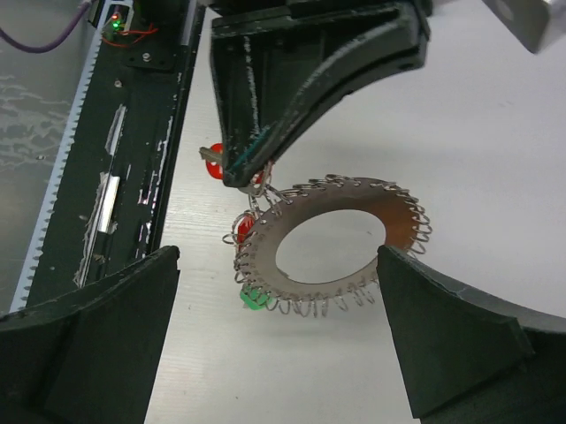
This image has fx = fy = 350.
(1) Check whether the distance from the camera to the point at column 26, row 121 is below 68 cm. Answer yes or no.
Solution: Yes.
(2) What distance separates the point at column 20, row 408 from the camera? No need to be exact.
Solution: Close to 6 cm.
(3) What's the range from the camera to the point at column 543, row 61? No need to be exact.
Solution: Depth: 53 cm.
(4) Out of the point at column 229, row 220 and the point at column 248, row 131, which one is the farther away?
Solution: The point at column 229, row 220 is the more distant one.
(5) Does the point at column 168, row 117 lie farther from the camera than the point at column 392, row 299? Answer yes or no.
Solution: Yes.
